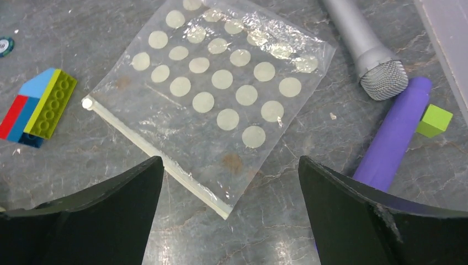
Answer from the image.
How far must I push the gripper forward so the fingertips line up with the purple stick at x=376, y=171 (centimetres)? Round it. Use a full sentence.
Along the gripper's pointing direction, the purple stick at x=376, y=171 lies ahead of the fingertips by 4 cm.

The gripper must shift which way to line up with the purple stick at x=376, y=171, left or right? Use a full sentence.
From the hand's current position, the purple stick at x=376, y=171 is to the right.

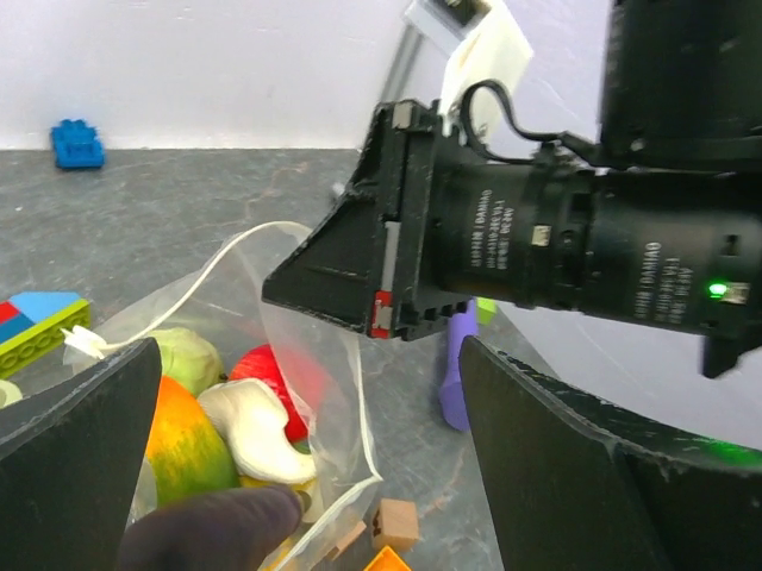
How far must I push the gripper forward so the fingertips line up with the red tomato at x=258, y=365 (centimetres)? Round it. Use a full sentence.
Along the gripper's pointing direction, the red tomato at x=258, y=365 lies ahead of the fingertips by 11 cm.

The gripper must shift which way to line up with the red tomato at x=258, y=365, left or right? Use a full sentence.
From the hand's current position, the red tomato at x=258, y=365 is to the left.

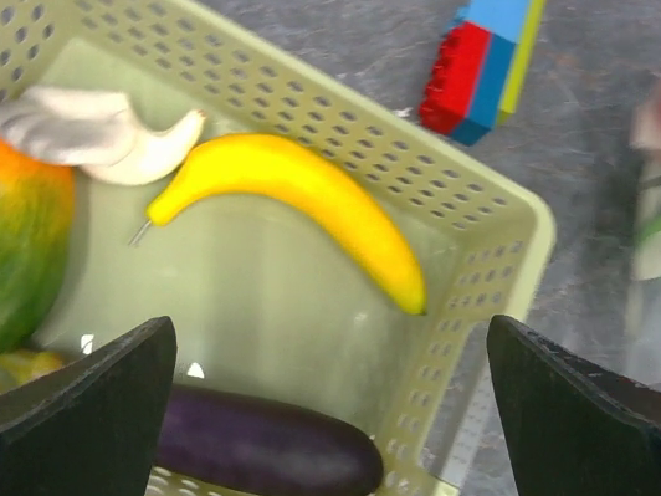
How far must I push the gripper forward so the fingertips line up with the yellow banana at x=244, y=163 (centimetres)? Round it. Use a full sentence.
Along the gripper's pointing direction, the yellow banana at x=244, y=163 lies ahead of the fingertips by 15 cm.

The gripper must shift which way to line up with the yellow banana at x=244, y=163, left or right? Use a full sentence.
From the hand's current position, the yellow banana at x=244, y=163 is to the left.

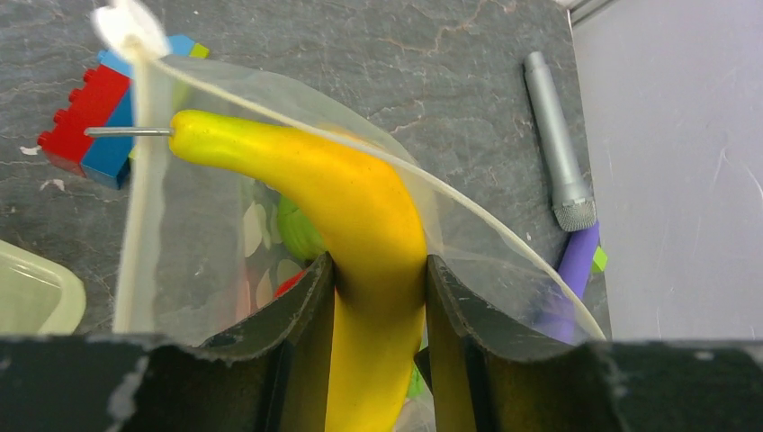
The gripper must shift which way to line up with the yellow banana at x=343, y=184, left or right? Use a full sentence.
From the hand's current position, the yellow banana at x=343, y=184 is to the left.

